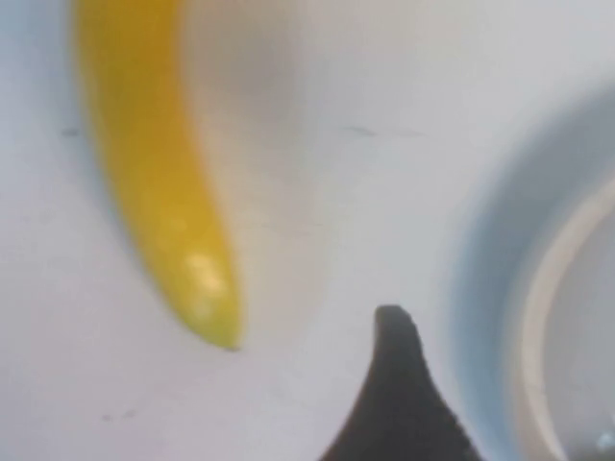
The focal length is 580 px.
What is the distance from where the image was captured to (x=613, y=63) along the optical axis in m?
0.21

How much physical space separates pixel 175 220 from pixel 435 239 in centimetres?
9.9

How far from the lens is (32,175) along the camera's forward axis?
0.24 metres

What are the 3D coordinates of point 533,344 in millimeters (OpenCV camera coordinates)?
(91, 42, 225)

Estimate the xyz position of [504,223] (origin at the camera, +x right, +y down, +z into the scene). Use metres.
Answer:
(0.078, -0.005, 0.220)

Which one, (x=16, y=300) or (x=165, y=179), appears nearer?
(x=165, y=179)

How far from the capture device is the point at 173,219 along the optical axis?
21.1 cm

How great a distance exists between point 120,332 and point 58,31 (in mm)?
123

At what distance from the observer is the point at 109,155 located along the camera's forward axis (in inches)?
8.17

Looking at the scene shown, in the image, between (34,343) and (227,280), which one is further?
(34,343)

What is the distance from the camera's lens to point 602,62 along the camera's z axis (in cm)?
20.7

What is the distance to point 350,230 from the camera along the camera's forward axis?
227mm

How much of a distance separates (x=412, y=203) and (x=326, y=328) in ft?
0.20

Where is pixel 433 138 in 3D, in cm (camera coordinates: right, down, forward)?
(5.1, -3.7, 21.8)

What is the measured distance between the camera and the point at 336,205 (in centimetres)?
22.6

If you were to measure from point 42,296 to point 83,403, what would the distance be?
50 mm

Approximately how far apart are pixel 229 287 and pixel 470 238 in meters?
0.09

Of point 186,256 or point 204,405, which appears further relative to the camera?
point 204,405

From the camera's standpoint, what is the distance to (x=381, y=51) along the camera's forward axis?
21.5 cm

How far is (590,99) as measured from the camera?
0.688ft

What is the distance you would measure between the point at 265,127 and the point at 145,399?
0.411 ft
